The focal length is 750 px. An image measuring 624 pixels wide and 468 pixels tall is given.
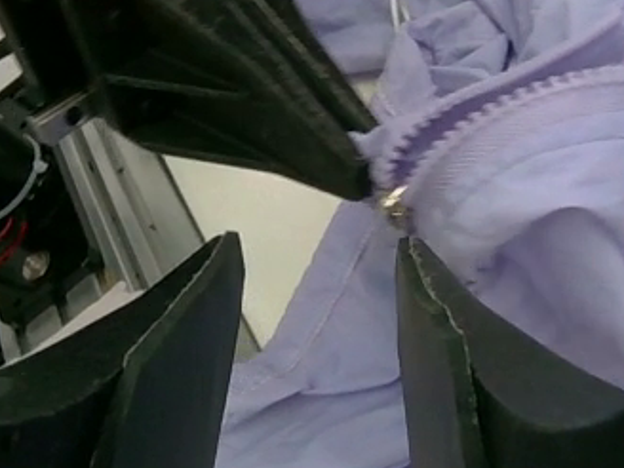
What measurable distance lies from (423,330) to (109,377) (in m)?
0.048

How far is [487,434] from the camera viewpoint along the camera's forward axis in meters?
0.068

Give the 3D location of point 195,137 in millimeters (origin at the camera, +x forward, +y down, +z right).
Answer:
(215, -28, -34)

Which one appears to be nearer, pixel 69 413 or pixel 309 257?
pixel 69 413

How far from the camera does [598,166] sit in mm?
144

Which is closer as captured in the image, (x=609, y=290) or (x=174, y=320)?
(x=174, y=320)

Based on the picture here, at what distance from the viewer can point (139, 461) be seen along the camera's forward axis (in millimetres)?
83

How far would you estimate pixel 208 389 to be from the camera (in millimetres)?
123

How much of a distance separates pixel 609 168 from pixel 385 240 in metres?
0.203

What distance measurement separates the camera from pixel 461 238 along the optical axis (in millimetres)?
154

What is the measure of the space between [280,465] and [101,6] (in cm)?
19.9

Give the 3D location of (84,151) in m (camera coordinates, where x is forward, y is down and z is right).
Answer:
(0.510, -0.057, -0.154)

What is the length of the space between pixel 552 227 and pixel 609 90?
0.098 ft

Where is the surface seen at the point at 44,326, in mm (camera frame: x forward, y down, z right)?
(443, 53, -154)

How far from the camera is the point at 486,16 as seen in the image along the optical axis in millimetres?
346

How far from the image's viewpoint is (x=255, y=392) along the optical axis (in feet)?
1.107

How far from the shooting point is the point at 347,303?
13.62 inches

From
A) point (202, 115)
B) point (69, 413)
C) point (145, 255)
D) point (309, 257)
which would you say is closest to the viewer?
point (69, 413)

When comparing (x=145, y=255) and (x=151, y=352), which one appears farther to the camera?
(x=145, y=255)

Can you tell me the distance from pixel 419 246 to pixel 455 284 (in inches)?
0.90

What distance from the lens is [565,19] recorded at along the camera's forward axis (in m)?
0.291

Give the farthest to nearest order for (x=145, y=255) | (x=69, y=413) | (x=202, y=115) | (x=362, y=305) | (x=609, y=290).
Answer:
(x=145, y=255), (x=362, y=305), (x=202, y=115), (x=609, y=290), (x=69, y=413)

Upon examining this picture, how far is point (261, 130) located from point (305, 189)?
0.202 metres
